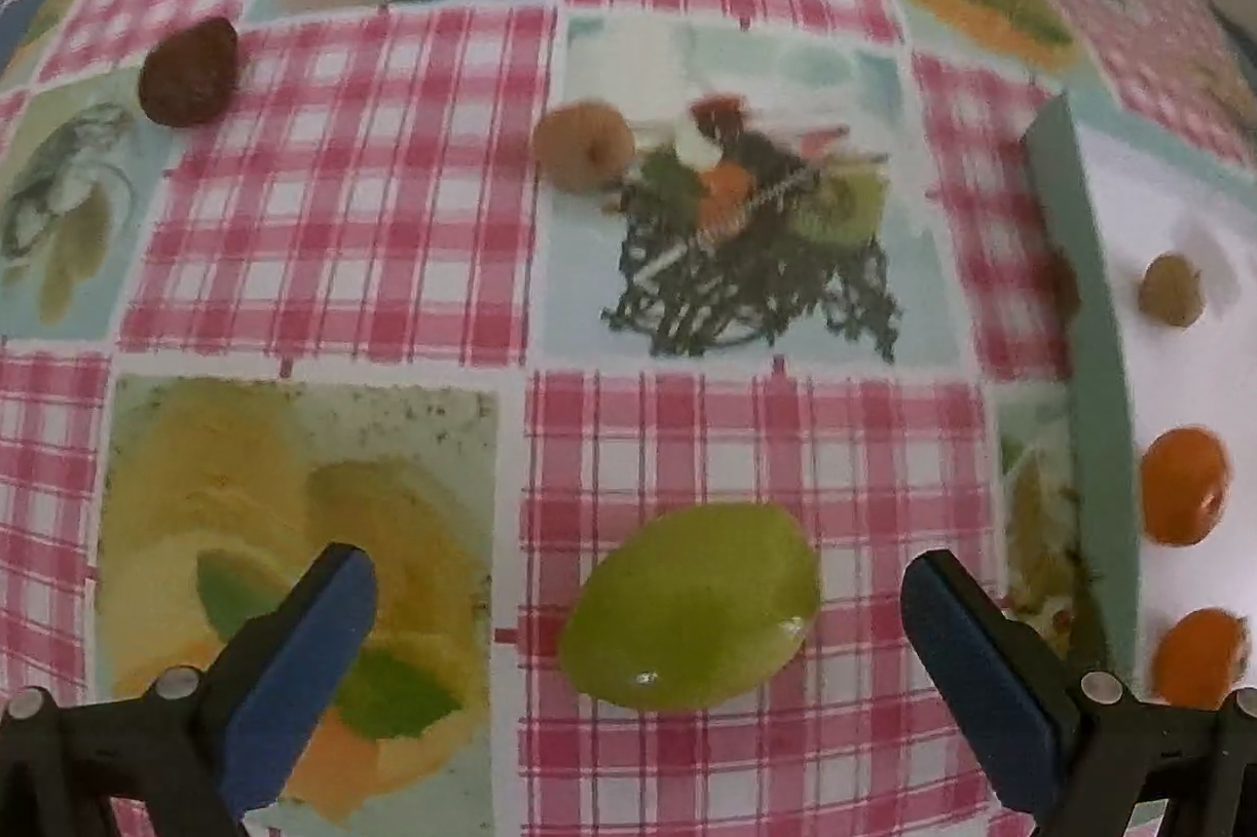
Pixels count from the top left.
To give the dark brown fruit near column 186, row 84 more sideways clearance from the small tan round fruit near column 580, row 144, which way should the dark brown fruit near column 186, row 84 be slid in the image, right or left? Left
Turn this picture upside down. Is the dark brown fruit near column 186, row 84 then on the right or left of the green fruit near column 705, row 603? Right
